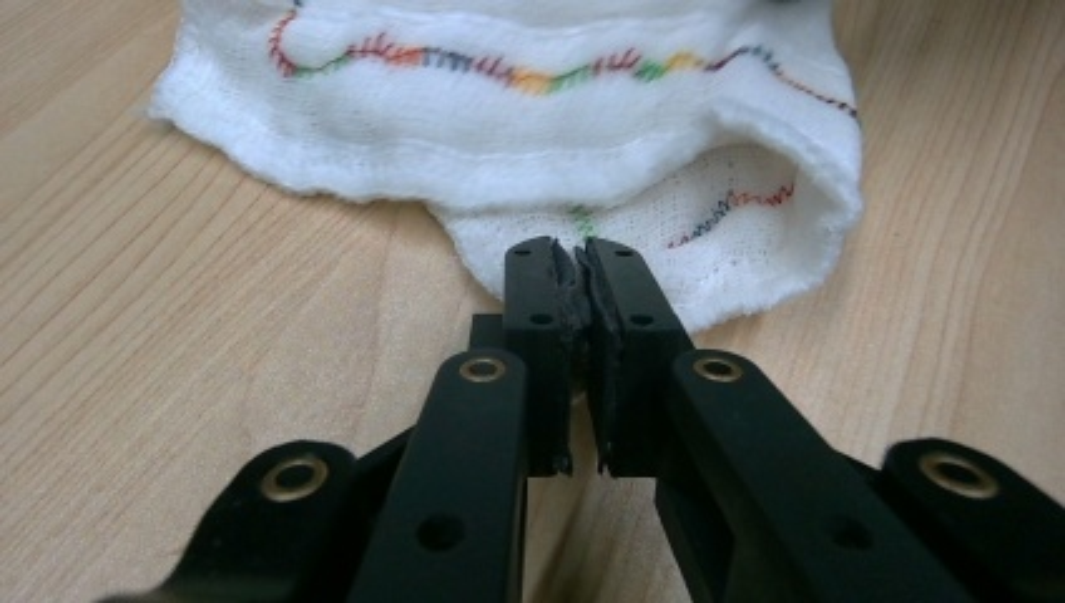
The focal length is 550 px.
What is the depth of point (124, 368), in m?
0.11
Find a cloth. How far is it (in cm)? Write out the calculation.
Position in the image: (636, 121)
Edges: (244, 165), (857, 165)
Apparent span = 857 - 244 = 613 px
Actual span ≈ 13.0 cm
Distance = focal length * actual span / apparent span = 550 * 13.0 / 613 = 11.7 cm
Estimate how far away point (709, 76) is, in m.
0.11
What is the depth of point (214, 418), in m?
0.10
